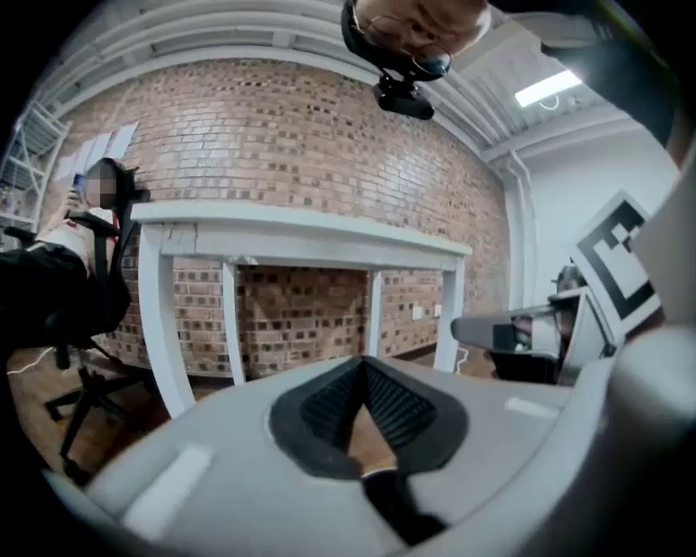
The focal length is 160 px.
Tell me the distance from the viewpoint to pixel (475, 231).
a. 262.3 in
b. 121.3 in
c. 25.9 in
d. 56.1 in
d.
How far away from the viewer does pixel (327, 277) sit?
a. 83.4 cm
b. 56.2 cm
a.
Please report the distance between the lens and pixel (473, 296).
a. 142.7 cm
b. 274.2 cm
a.
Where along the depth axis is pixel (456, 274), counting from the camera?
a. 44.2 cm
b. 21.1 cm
a.
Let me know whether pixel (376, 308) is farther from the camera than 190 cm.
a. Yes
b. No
b.
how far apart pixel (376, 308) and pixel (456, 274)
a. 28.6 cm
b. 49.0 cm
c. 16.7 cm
b.
